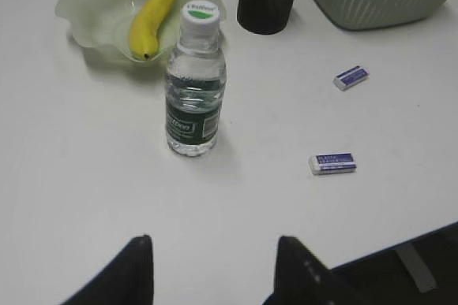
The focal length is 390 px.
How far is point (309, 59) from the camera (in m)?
0.542
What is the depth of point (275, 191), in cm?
41.4
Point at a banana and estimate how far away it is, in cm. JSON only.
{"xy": [144, 46], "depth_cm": 44.6}
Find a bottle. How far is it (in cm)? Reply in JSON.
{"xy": [195, 79], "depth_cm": 34.1}
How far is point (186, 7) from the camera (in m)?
0.309
